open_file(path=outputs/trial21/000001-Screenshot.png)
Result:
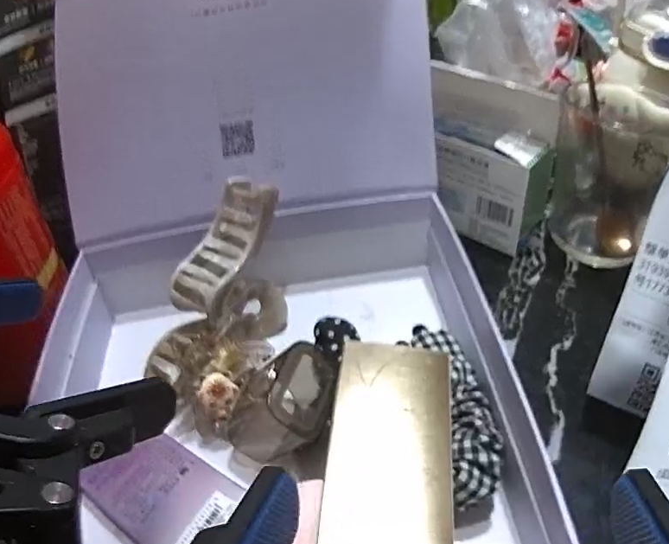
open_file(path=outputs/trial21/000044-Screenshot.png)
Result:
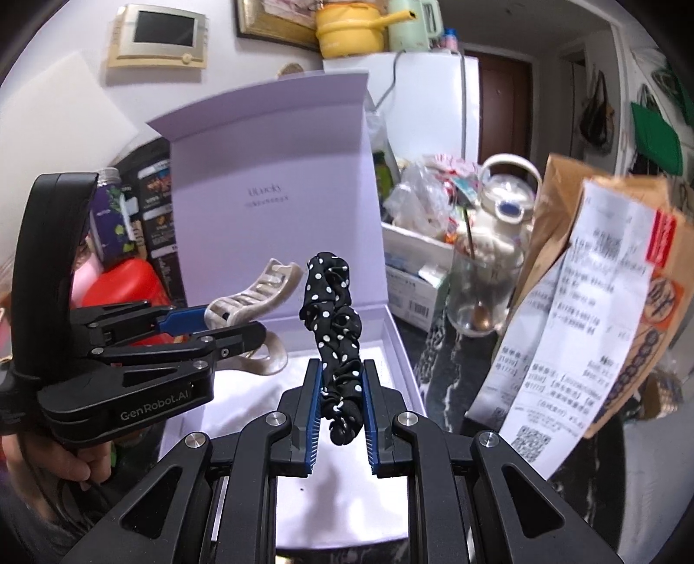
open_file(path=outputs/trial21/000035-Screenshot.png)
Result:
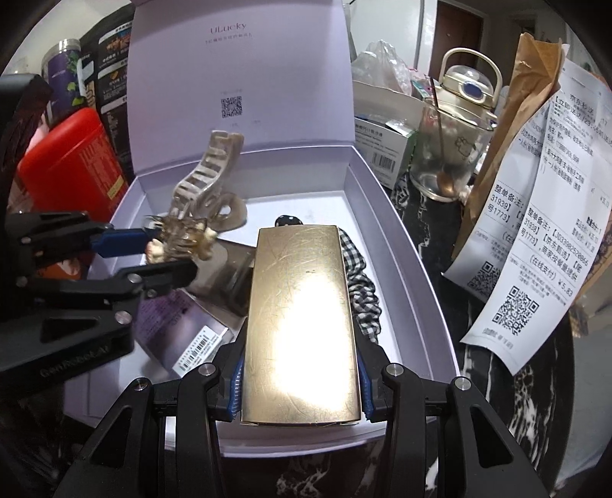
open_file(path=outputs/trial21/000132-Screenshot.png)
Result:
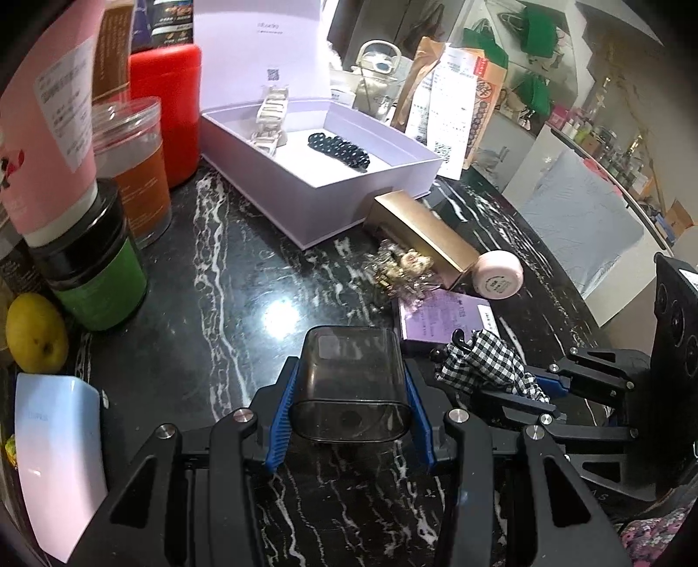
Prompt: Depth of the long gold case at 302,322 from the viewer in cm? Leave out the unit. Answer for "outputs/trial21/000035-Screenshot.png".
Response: 9.5

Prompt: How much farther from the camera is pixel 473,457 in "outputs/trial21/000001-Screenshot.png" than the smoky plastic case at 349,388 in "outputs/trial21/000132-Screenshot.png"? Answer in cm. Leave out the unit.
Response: 10.8

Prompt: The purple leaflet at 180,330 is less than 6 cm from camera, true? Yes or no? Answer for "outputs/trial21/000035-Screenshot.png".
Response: No.

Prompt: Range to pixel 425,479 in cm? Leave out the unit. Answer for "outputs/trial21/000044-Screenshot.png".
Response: 5.0

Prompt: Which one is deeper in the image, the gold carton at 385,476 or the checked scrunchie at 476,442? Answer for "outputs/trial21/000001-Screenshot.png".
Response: checked scrunchie

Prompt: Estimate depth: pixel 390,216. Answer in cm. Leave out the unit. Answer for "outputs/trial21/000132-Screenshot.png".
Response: 22.1

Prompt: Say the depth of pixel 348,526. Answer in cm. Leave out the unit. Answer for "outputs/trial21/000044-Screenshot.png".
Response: 15.9

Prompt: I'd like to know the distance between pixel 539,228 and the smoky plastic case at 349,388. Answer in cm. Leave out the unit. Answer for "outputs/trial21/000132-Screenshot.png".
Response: 99.0

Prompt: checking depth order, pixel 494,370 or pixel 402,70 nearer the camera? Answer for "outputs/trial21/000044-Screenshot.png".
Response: pixel 494,370

